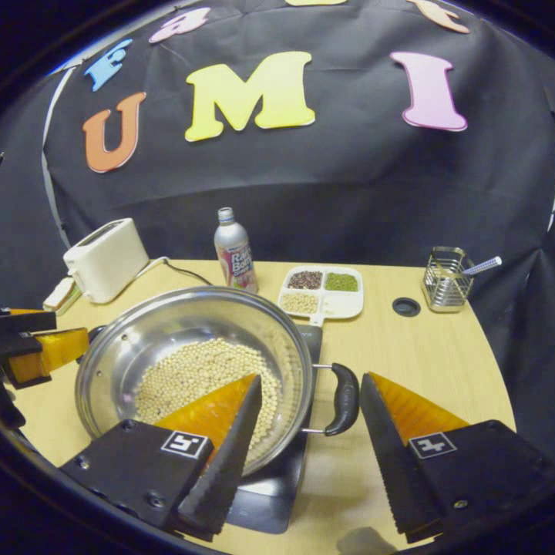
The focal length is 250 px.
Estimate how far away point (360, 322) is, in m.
0.392
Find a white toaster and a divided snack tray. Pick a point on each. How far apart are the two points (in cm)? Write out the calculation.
White toaster: pixel (107, 257), depth ~ 43.9 cm
Divided snack tray: pixel (340, 303), depth ~ 42.6 cm
Difference in the image plane ~ 55.0 cm
Depth difference = 43.9 - 42.6 = 1.3 cm
Distance = sqrt(difference in the image plane**2 + depth difference**2) = sqrt(55.0**2 + 1.3**2) = 55.0 cm
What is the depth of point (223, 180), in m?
0.569
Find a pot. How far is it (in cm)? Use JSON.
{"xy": [193, 314], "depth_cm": 26.6}
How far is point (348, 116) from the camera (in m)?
0.443
